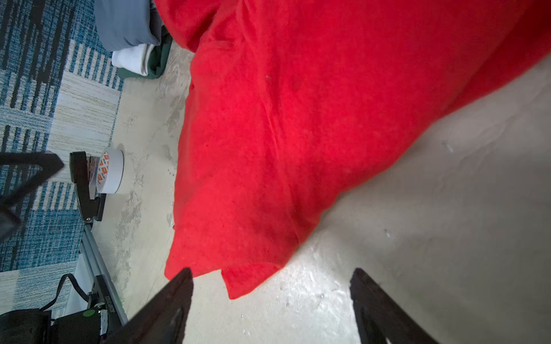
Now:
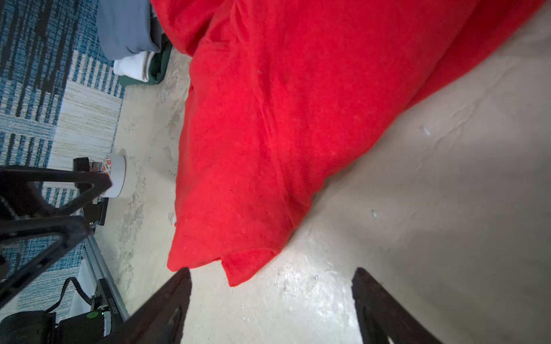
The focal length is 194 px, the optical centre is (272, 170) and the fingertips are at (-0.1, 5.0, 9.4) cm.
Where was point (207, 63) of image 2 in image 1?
[209, 62]
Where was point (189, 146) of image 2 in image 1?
[189, 151]
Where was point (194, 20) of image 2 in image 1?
[196, 14]
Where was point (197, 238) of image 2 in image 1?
[196, 248]
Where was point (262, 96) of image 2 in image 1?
[270, 104]
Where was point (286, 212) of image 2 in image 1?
[292, 228]
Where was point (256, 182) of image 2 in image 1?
[260, 194]
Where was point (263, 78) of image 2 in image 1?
[272, 84]
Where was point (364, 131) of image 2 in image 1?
[384, 148]
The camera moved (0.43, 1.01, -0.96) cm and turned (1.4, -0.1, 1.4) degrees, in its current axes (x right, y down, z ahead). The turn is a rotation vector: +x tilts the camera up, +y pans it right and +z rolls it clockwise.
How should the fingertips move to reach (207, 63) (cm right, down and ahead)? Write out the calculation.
In image 1: (209, 62)
Lens distortion: small
Without the rotation = (209, 62) rotated by (-1.4, 0.1, -1.4) degrees = (208, 70)
Parallax in y = 70 − 63 = 7 px, too small to triangulate
Depth by eye ≈ 14.4 cm
Right of the camera ≈ -4.9 cm
Down from the camera ≈ -7.4 cm
From the fingertips = (right, down, depth) − fingertips = (-4.9, -7.4, 14.4) − (-0.1, 5.0, 9.4) = (-4.8, -12.4, 5.0) cm
Between the fingers? no
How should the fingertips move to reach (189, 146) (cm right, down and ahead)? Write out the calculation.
In image 1: (189, 151)
Lens distortion: small
Without the rotation = (189, 151) rotated by (-1.4, 0.1, -1.4) degrees = (189, 158)
Parallax in y = 158 − 146 = 12 px
Pixels from centre = 158 − 170 = -12 px
Depth = (focal length × move down − pixels from centre × move ahead) / parallax = (194 × 1.01 − (-12) × (-0.96)) / 12 = (195.94 − 11.52) / 12 = 184.42 / 12 = 15.4 cm
Right of the camera ≈ -6.6 cm
Down from the camera ≈ -1.7 cm
From the fingertips = (right, down, depth) − fingertips = (-6.6, -1.7, 15.4) − (-0.1, 5.0, 9.4) = (-6.5, -6.7, 6.0) cm
Between the fingers? no
